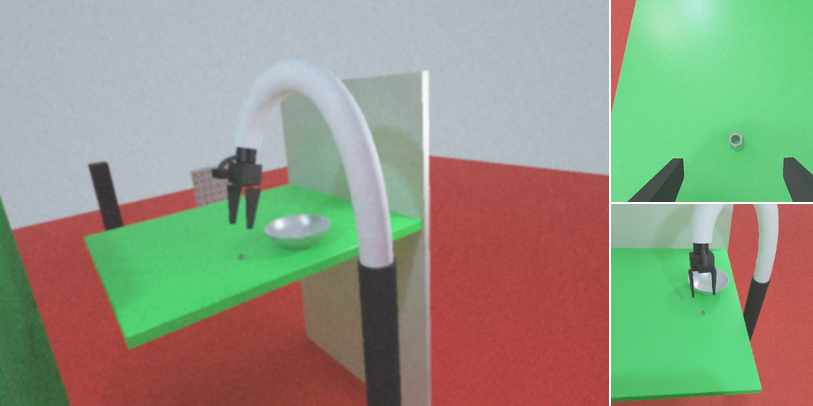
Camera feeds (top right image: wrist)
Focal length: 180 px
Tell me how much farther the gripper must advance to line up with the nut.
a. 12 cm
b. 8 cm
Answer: b. 8 cm
